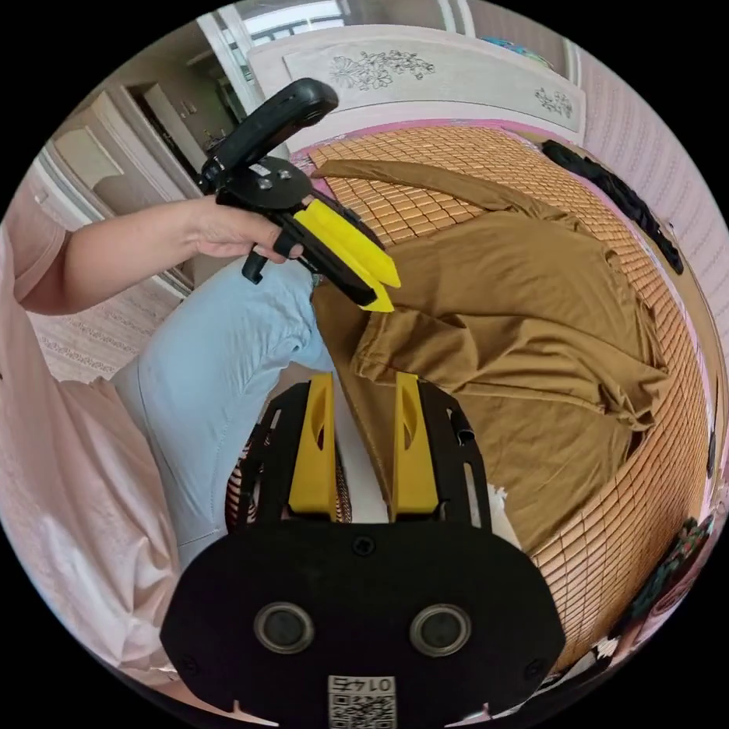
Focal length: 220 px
[request] Need depth of the spot at [266, 217] from the camera. Give it in inches.
[reply] around 5.0 in
[request] camera to the spot at [195, 360] distance pls
Give it in inches.
[reply] around 8.6 in
[request] distance the spot at [231, 227] and the spot at [266, 217]
Give it in inches.
[reply] around 1.0 in
[request] Seen from the camera, which is farther off, the spot at [477, 338] or the spot at [231, 227]?
[reply] the spot at [477, 338]
[request] Tell me the distance between the camera and the spot at [515, 509]. Give it in inches.
[reply] around 6.7 in
[request] Distance of the spot at [464, 360] from the lens (inches)?
[reply] around 9.1 in
[request] Camera-to-spot at [193, 276] range (inches)?
[reply] around 49.3 in
